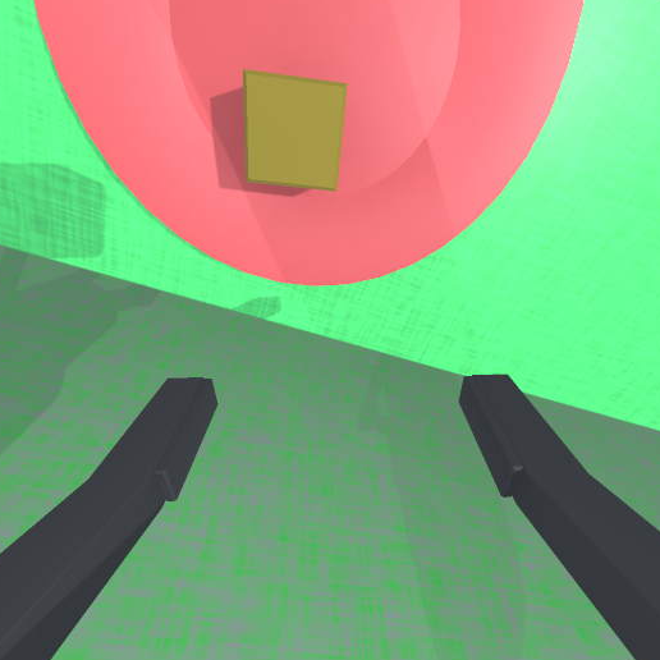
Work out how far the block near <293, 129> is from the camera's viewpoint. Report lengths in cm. 12.9 centimeters
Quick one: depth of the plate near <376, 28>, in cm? 14.3 centimeters
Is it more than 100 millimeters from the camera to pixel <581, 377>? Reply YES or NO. YES
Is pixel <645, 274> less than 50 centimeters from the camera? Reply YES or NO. YES
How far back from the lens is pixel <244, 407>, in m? 0.411 meters
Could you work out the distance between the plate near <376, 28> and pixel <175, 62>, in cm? 9.0 centimeters
